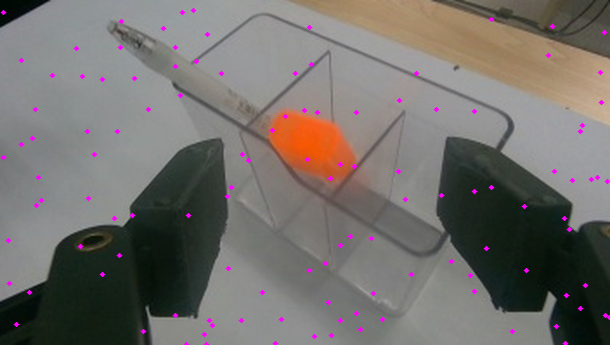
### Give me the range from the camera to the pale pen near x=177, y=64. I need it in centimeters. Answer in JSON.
{"answer_cm": 15.3}

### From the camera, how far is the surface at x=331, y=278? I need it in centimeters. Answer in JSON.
{"answer_cm": 21.2}

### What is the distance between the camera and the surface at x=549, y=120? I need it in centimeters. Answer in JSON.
{"answer_cm": 26.1}

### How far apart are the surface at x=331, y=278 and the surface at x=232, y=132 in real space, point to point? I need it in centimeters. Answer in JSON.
{"answer_cm": 10.5}

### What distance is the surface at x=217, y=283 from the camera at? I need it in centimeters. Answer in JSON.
{"answer_cm": 21.5}

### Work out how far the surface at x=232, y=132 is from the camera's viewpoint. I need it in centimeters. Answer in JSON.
{"answer_cm": 15.4}

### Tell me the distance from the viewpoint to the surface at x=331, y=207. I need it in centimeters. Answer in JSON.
{"answer_cm": 14.0}

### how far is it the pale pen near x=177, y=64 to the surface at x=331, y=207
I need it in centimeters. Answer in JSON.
{"answer_cm": 8.5}

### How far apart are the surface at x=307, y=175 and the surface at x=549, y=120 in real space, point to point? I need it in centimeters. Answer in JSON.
{"answer_cm": 20.9}

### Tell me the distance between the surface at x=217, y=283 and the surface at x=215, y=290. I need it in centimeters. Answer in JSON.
{"answer_cm": 0.4}

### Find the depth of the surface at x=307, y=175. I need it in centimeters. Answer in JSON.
{"answer_cm": 14.6}

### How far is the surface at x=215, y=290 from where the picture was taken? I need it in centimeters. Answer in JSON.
{"answer_cm": 21.2}

